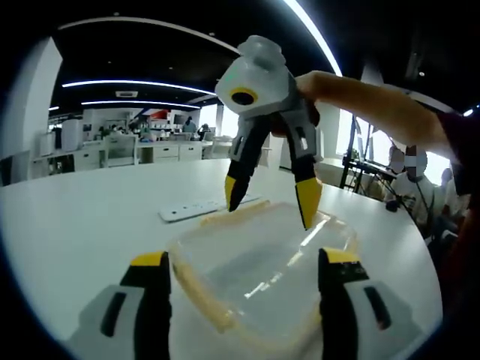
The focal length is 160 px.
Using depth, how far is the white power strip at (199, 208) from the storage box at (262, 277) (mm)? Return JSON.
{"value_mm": 220}
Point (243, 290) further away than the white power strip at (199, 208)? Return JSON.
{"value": false}
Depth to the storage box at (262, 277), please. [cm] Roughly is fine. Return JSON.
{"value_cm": 18}
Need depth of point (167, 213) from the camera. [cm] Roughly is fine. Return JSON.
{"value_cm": 30}
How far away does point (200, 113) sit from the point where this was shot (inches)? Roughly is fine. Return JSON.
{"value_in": 253}
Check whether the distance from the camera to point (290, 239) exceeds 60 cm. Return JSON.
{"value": false}
